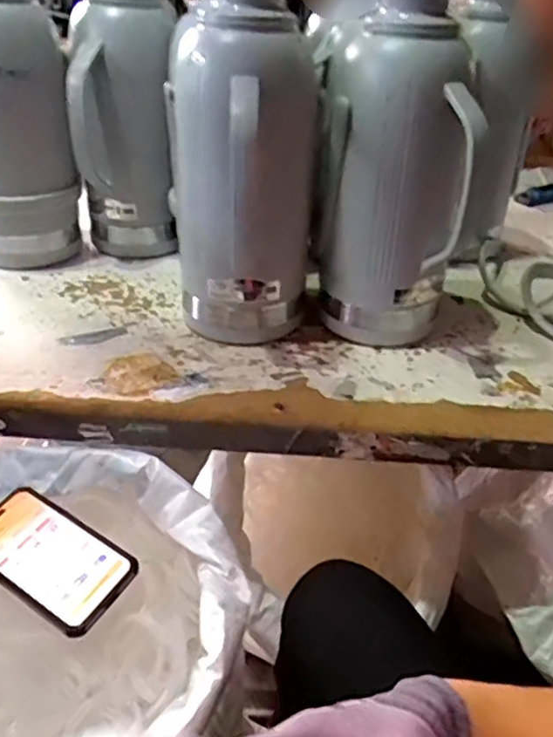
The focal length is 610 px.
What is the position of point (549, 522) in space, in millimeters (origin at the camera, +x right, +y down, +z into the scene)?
(385, 215, 870)

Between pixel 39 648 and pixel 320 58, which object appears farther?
pixel 320 58

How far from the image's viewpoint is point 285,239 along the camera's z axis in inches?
29.48

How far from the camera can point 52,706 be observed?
1.725 feet

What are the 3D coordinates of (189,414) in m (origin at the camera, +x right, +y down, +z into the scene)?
(-0.089, 0.047, 0.636)

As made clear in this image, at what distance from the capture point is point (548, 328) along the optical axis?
31.13 inches

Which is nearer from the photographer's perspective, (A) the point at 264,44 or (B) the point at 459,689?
(B) the point at 459,689

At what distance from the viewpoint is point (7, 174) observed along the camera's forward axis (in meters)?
0.825

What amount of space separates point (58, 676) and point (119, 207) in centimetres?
61.0

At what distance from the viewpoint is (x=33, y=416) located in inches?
25.81

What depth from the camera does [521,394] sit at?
0.678m

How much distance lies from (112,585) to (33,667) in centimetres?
8.5

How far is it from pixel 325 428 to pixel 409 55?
0.372 meters

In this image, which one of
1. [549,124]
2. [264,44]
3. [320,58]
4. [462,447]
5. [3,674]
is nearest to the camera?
[3,674]

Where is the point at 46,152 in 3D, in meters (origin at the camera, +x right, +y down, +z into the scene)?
(-0.317, -0.299, 0.840)

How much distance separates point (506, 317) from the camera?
82.5cm

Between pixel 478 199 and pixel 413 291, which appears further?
pixel 478 199

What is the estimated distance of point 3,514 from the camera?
61.7 centimetres

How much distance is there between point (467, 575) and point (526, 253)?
1.727 ft

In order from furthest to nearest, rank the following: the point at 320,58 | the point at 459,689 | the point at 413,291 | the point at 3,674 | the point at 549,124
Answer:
the point at 549,124 → the point at 320,58 → the point at 413,291 → the point at 3,674 → the point at 459,689

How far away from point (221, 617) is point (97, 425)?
0.793 ft

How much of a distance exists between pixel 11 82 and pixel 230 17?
1.107 ft

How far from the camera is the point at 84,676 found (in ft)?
1.789
